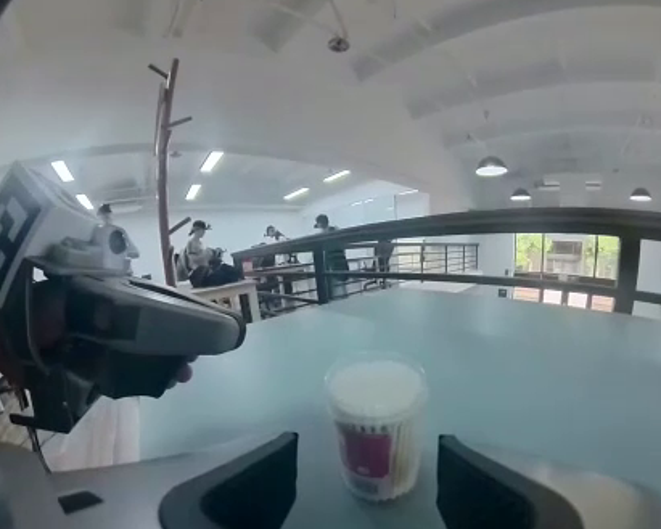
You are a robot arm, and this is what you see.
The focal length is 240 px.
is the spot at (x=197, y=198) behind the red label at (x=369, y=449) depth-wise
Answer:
Yes.
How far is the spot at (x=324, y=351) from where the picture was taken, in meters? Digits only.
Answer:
0.387
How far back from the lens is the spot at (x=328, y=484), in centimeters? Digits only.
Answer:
12.4
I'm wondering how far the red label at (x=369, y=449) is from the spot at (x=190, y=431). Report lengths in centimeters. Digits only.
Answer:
20.8
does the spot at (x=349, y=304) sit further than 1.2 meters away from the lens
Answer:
No.
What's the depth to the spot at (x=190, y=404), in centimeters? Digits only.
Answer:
25.2
